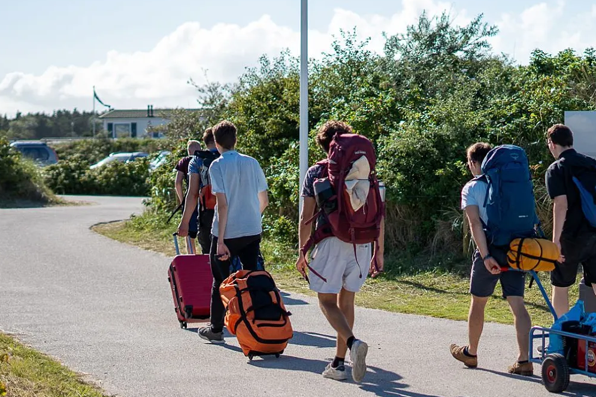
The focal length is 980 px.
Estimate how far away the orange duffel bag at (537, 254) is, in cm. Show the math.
Endpoints: (506, 254), (560, 254)
Real span: about 37.2 cm
Apparent span = 560 - 506 = 54 px
Distance = focal length * real span / apparent span = 980 * 37.2 / 54 = 675.1 cm
